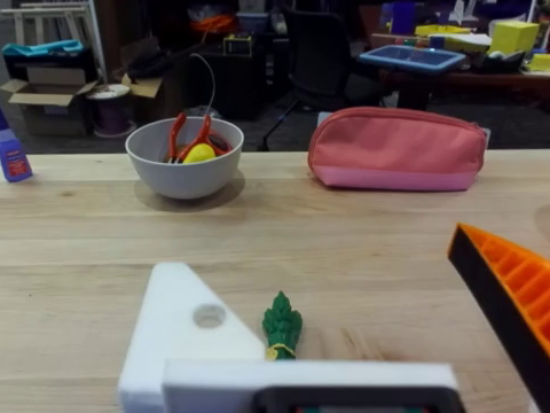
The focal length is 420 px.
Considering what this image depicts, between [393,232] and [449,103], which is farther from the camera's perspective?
[449,103]

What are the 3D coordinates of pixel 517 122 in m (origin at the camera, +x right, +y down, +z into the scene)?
(1.787, -0.621, 3.152)

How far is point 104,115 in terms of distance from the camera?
3.07 m

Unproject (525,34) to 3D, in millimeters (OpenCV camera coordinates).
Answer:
(864, -592, 1479)

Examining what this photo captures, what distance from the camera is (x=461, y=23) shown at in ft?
8.06

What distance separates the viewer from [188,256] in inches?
18.10

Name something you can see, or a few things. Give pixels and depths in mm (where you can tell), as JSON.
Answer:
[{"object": "bare white holder", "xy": [183, 333]}, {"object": "white bowl", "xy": [186, 180], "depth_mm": 511}, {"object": "pink pouch", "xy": [395, 146], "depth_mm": 567}, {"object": "small blue bottle", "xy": [10, 145], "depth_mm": 588}, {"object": "dark green vegetable", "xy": [281, 325], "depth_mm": 356}]

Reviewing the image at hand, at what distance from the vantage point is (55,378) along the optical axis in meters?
0.33

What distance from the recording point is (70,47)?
10.210 feet

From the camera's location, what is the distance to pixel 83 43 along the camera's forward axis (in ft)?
10.48

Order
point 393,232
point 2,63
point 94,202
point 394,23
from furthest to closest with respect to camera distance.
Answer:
point 2,63 > point 394,23 > point 94,202 > point 393,232

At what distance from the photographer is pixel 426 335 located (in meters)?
0.37

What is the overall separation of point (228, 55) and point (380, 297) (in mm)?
3090

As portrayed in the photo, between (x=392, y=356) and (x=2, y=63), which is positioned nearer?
(x=392, y=356)

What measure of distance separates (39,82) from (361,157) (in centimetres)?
334.6

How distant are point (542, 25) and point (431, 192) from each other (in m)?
1.50

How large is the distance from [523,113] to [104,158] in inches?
137.25

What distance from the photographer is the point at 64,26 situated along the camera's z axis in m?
3.26
